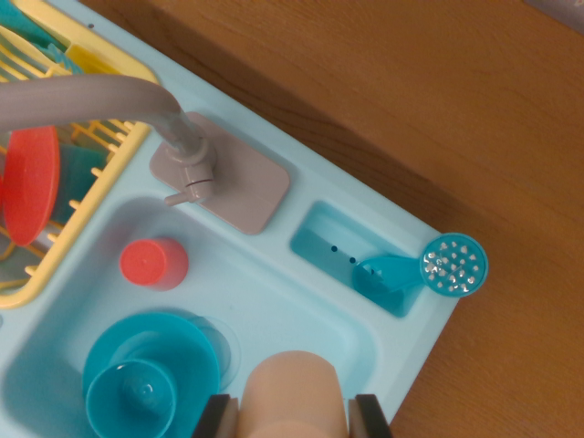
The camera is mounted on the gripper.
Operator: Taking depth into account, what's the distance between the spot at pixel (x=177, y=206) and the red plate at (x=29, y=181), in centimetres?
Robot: approx 10.5cm
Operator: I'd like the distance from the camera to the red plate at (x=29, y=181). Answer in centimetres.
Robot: It's about 38.2cm away.
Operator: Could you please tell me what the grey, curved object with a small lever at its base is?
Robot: It is a toy faucet.
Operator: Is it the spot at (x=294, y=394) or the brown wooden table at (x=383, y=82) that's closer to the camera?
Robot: Should be the spot at (x=294, y=394).
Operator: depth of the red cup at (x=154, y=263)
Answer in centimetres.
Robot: About 37.2cm from the camera.
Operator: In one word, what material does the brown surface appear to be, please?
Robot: Wood
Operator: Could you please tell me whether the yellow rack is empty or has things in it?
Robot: It has things in it
